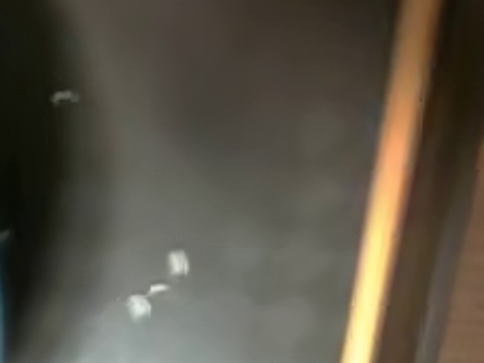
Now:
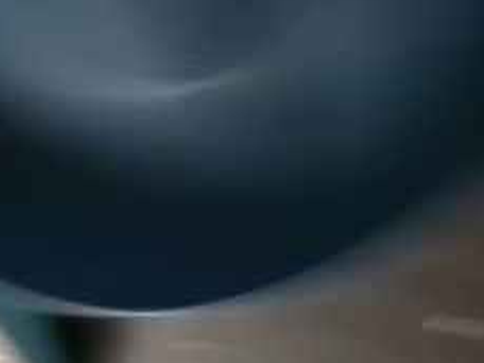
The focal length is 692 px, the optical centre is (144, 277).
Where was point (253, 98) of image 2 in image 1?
out of view
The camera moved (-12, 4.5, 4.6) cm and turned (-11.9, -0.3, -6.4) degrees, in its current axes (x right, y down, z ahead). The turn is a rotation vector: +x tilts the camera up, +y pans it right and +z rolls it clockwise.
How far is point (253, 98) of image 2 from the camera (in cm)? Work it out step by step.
Same point in image 1: out of view, so can't triangulate
Depth ≈ 17.3 cm
